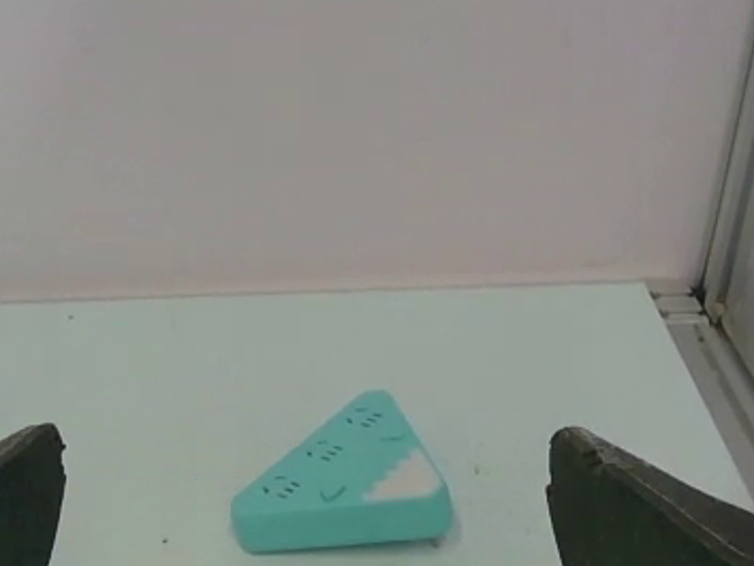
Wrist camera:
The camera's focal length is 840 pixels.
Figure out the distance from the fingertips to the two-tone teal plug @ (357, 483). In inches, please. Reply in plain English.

It measures 14.3 inches.

